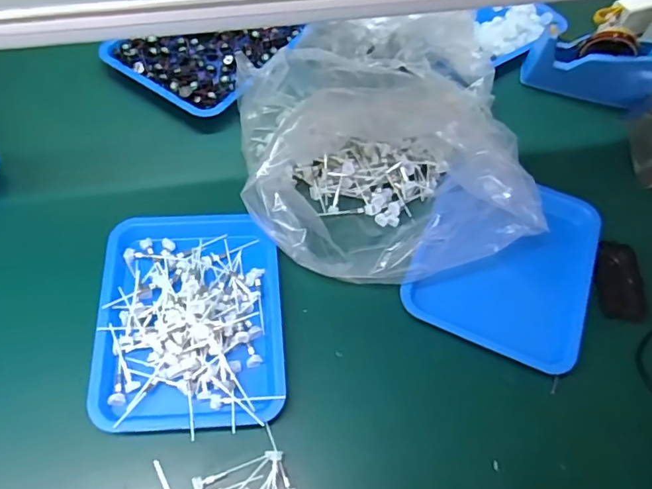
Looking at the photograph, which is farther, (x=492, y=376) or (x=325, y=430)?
(x=492, y=376)

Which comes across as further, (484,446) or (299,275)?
(299,275)

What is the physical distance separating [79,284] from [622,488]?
71.3cm

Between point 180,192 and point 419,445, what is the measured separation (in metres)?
0.508

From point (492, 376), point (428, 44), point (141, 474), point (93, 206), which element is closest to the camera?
point (141, 474)

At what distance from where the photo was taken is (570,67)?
0.929 meters

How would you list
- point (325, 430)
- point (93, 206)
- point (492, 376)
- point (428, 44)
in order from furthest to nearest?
1. point (428, 44)
2. point (93, 206)
3. point (492, 376)
4. point (325, 430)

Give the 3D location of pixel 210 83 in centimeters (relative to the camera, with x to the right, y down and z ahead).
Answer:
(-19.6, -27.4, 87.3)

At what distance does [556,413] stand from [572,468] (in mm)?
61

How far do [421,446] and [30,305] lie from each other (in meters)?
0.524

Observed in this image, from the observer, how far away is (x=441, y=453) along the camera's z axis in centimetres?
62.6

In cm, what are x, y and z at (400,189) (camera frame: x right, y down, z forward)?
(11.1, -8.3, 80.0)

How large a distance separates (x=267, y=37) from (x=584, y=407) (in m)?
0.758

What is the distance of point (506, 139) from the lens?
2.398 feet

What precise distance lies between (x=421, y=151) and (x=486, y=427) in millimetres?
396

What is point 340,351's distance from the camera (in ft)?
2.215

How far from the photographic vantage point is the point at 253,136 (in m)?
0.814

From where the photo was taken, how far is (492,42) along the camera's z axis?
988mm

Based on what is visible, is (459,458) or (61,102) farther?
(61,102)

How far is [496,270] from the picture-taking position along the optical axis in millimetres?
760

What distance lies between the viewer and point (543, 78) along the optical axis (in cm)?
96.4

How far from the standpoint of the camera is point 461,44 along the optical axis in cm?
90.8

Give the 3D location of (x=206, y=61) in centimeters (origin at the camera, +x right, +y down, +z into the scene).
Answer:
(-21.2, -32.5, 91.1)
